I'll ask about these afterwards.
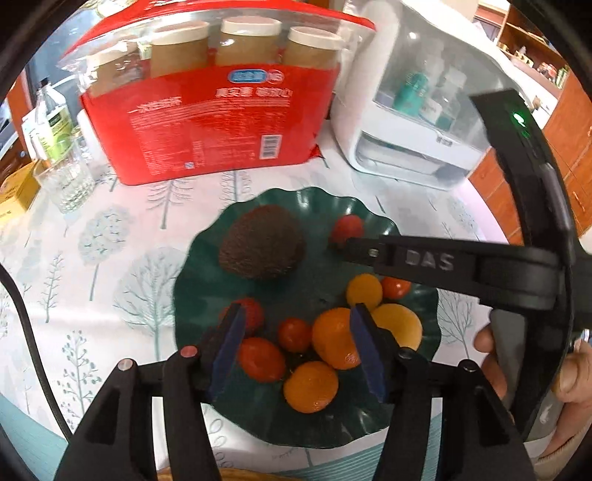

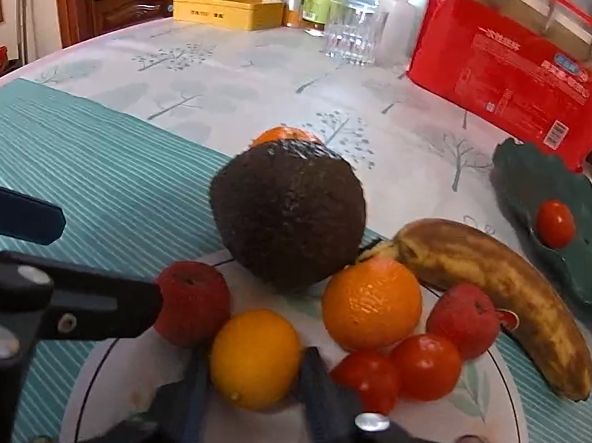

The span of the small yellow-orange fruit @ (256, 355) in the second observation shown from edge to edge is 29 millimetres.
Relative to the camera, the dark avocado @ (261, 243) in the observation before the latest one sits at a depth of 166 millimetres.
